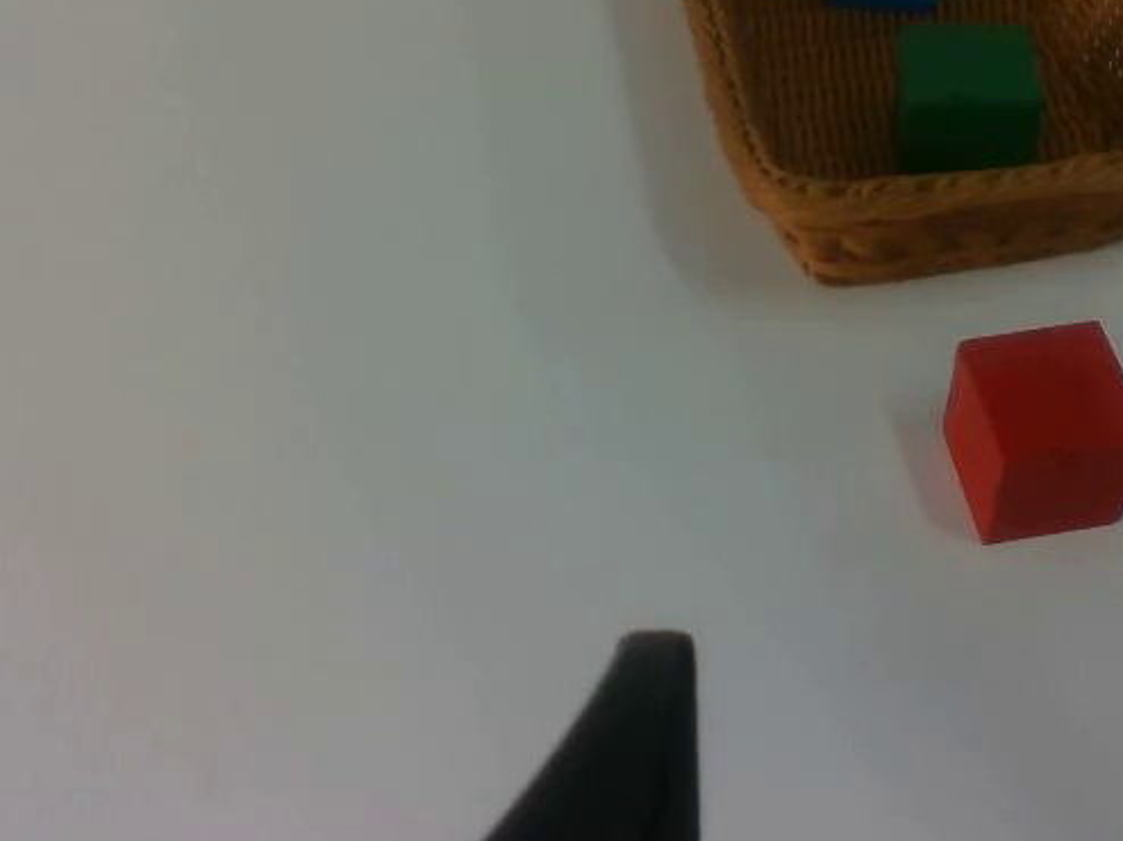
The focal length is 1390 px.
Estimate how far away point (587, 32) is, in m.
0.634
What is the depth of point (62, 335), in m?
0.512
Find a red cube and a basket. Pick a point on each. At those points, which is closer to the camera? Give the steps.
Red cube: pixel (1046, 430), depth: about 43.2 cm
Basket: pixel (1001, 205), depth: about 48.3 cm
Compare the depths: 43.2 < 48.3
Closer: red cube
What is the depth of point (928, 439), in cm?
48.9
